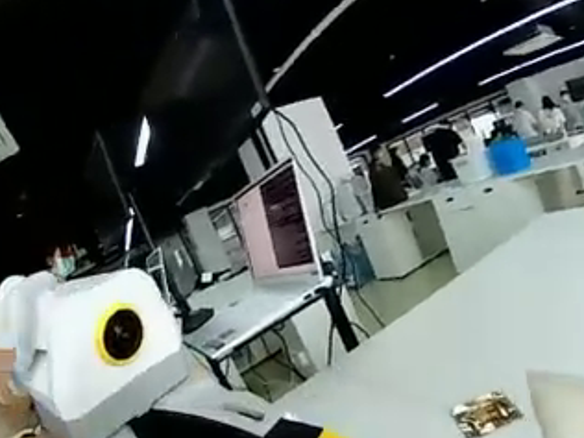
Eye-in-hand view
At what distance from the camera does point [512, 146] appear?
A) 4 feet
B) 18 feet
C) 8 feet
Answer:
C
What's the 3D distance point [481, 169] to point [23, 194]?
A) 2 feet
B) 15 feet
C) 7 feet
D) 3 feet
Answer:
B
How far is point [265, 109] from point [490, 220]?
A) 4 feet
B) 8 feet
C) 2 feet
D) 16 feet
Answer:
B
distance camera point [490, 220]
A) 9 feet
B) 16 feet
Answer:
A
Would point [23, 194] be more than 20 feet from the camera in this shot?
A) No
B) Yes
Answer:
A
